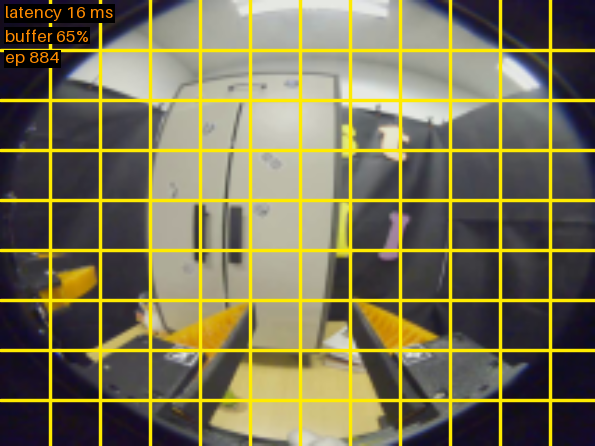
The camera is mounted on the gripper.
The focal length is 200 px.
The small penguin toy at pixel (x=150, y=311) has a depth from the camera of 0.54m.
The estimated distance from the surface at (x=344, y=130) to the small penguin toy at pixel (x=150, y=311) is 1.39m.
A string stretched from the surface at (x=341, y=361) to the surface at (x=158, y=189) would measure 0.85m.
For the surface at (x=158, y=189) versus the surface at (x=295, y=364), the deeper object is the surface at (x=295, y=364).
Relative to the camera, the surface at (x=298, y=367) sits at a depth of 0.54m.
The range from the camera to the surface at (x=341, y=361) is 0.51m.
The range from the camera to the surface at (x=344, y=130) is 1.01m.
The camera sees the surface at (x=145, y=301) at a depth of 0.55m.
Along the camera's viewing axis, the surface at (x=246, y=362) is 0.54m out.
